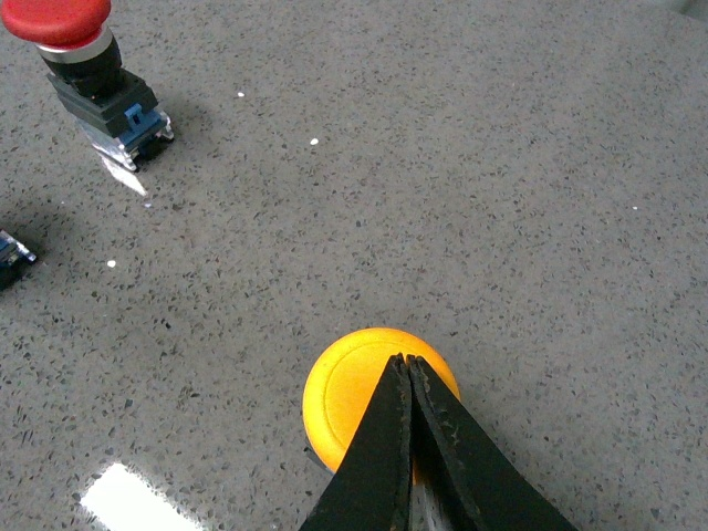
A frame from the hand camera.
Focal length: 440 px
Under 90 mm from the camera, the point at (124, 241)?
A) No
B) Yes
A
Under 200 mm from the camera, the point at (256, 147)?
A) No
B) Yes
A
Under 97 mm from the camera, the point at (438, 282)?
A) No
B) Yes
A
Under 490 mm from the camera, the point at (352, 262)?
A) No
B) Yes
B
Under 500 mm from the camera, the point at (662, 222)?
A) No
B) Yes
B
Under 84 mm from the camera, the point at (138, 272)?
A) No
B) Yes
A
